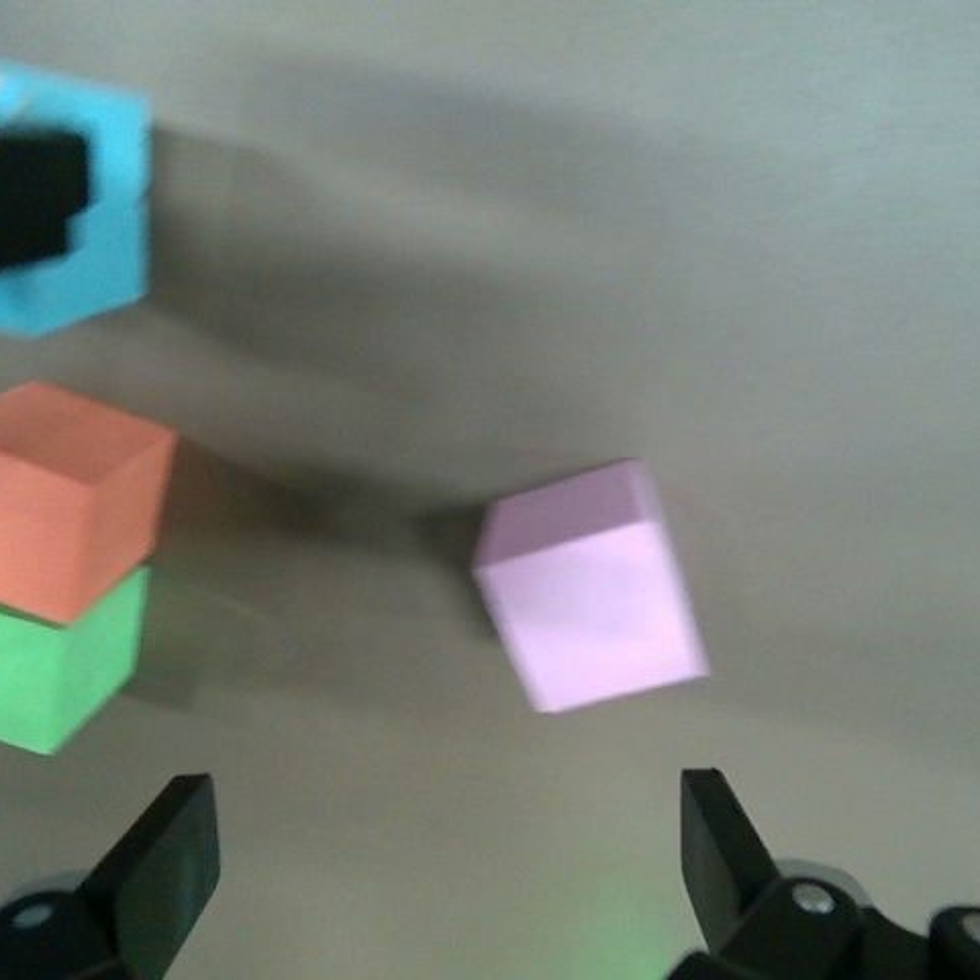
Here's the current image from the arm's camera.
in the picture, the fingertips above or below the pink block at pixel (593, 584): below
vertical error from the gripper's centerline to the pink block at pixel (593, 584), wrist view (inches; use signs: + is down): -0.7
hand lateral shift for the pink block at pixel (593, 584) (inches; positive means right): +1.6
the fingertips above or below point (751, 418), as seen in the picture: below
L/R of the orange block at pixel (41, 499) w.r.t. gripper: left
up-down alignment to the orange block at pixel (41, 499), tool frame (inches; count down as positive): -1.8
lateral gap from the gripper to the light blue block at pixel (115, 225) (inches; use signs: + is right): -4.7
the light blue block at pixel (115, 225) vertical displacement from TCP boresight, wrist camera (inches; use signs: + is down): -5.4
